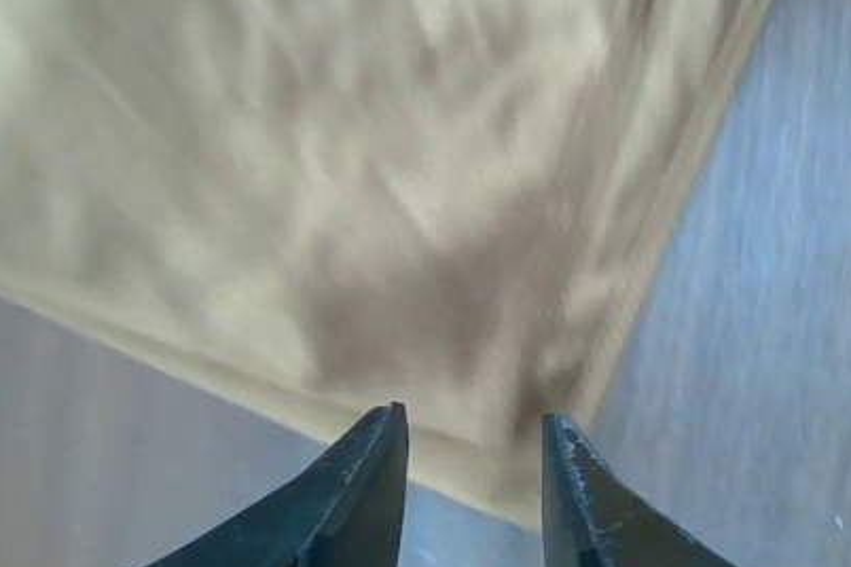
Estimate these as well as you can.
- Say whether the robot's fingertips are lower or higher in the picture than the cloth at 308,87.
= lower
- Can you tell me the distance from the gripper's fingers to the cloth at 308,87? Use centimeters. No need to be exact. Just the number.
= 14
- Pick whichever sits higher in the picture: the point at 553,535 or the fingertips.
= the fingertips
